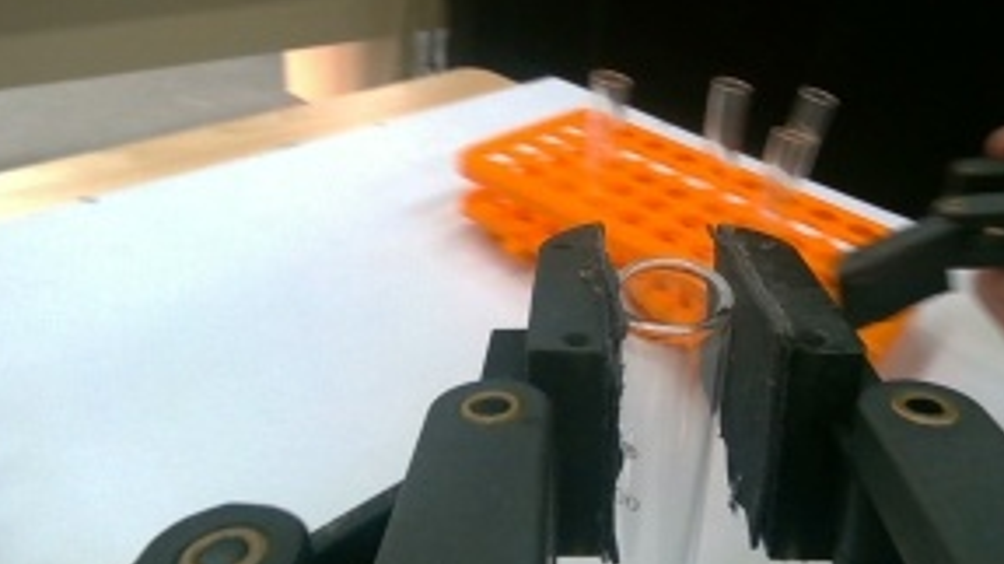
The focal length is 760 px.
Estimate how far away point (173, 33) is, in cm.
151.8
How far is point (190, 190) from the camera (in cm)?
44.4
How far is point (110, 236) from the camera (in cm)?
39.5
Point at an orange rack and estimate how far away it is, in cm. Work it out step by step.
Location: (638, 183)
Edges: (462, 173), (865, 218)
Apparent span = √((865 − 462)² + (218 − 173)²) = 406 px
True span ≈ 22.1 cm
Depth = focal length × true span / apparent span = 760 × 22.1 / 406 = 41.4 cm
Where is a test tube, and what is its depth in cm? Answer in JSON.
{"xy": [652, 488], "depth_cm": 9.4}
